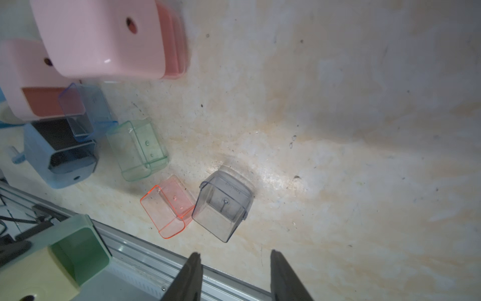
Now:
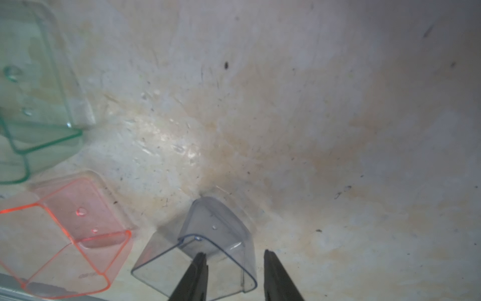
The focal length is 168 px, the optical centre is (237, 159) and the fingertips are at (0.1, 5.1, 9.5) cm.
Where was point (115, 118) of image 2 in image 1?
[175, 146]
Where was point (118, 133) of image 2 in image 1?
[177, 152]
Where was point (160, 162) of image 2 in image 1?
[195, 160]
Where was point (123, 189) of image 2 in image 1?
[186, 180]
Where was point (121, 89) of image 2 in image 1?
[174, 133]
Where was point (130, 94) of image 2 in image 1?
[177, 134]
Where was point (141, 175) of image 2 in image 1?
[190, 170]
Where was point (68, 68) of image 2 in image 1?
[159, 133]
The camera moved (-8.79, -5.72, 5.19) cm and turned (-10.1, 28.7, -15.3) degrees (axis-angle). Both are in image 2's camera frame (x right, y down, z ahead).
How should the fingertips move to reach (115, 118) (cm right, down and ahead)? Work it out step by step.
Match in image 1: (175, 146)
Lens distortion: small
Without the rotation = (175, 146) rotated by (10.1, -28.7, 15.3) degrees = (53, 64)
Disparity in x = 53 - 115 = -62 px
Pixels from centre = 53 - 237 = -184 px
Depth = (focal length × move right - pixels from centre × move ahead) / disparity = (168 × (-8.79) - (-184) × 5.19) / (-62) = (-1476.72 - (-954.96)) / (-62) = -521.76 / (-62) = 8.4 cm
Right of the camera ≈ -6.0 cm
Down from the camera ≈ -1.9 cm
Offset = (right, down, depth) - fingertips = (-6.0, -1.9, 8.4) - (0.1, 5.1, 9.5) = (-6.1, -7.0, -1.1) cm
Would the fingertips close on that exact spot? no
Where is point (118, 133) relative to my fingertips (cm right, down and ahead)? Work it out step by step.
Match in image 1: (177, 152)
Lens distortion: small
Without the rotation = (177, 152) rotated by (10.1, -28.7, 15.3) degrees = (55, 74)
Disparity in x = 55 - 118 = -63 px
Pixels from centre = 55 - 237 = -182 px
Depth = (focal length × move right - pixels from centre × move ahead) / disparity = (168 × (-8.79) - (-182) × 5.19) / (-63) = (-1476.72 - (-944.58)) / (-63) = -532.14 / (-63) = 8.4 cm
Right of the camera = (x - centre x) × depth / focal length = (118 - 237) × 8.4 / 168 = -6.0 cm
Down from the camera = (y - centre y) × depth / focal length = (133 - 159) × 8.4 / 168 = -1.3 cm
Offset = (right, down, depth) - fingertips = (-6.0, -1.3, 8.4) - (0.1, 5.1, 9.5) = (-6.1, -6.4, -1.1) cm
Would the fingertips close on that exact spot? no
